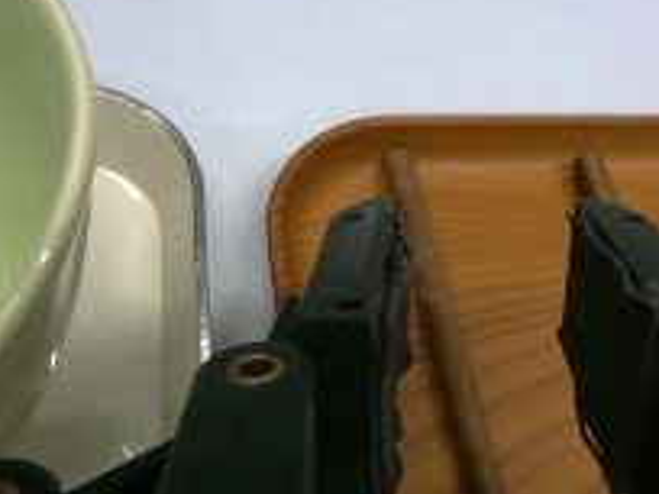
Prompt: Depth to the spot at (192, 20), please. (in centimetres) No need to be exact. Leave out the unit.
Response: 20

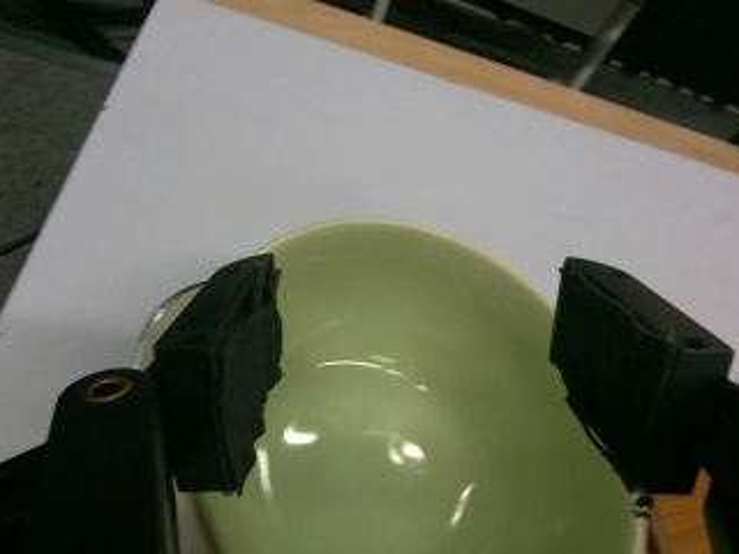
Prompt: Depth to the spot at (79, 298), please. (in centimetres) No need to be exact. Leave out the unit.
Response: 18

